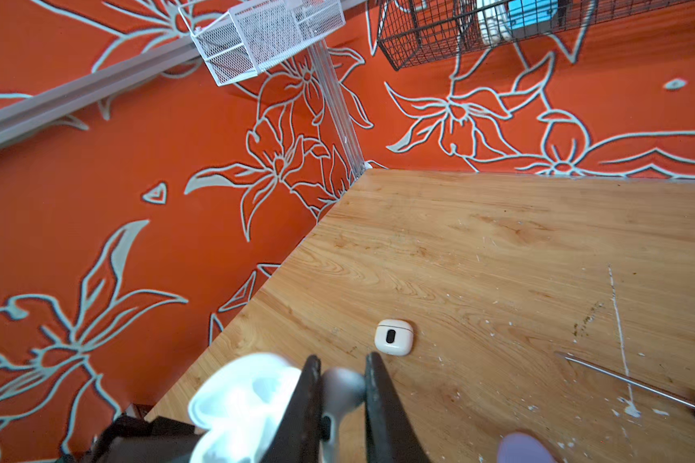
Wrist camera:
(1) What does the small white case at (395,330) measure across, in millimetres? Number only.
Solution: 51
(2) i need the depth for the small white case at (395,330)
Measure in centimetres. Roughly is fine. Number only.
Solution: 39
